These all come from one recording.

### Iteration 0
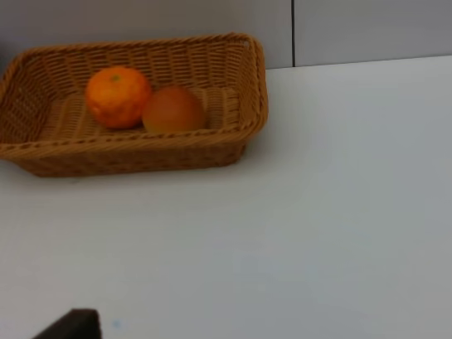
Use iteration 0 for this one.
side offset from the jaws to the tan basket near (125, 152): Left: 0.14 m.

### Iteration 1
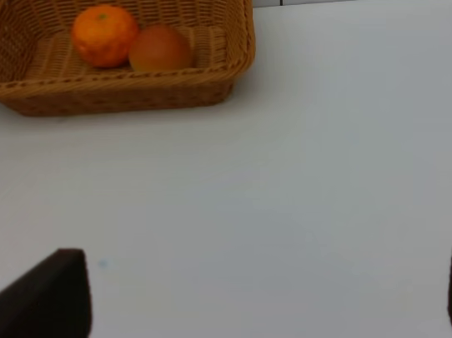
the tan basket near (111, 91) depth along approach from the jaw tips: 0.39 m.
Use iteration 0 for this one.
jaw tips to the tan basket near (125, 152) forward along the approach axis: 0.39 m.
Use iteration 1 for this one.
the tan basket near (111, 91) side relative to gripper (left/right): Left.
